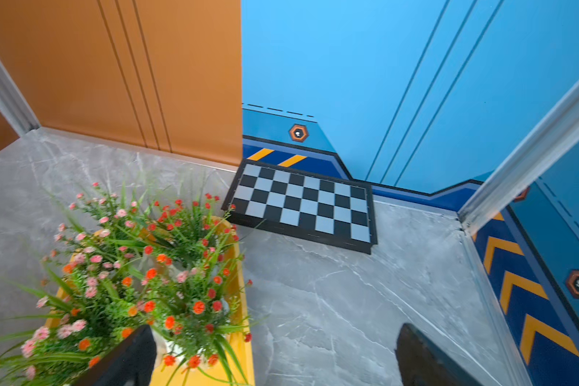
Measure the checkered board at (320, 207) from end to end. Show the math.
Physical size ~ 31.2 cm
Endpoints: (230, 187), (373, 219)
Apparent size = sqrt((373 - 230)**2 + (219 - 187)**2) = 147 px
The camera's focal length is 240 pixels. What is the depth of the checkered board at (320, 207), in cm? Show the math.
Distance from the camera = focal length * physical size / apparent size = 240 * 31.2 / 147 = 50.9 cm
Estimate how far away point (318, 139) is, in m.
0.570
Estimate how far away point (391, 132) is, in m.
0.527
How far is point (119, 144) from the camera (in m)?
0.650
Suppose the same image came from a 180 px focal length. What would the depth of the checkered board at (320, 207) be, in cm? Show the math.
Distance from the camera = focal length * physical size / apparent size = 180 * 31.2 / 147 = 38.2 cm
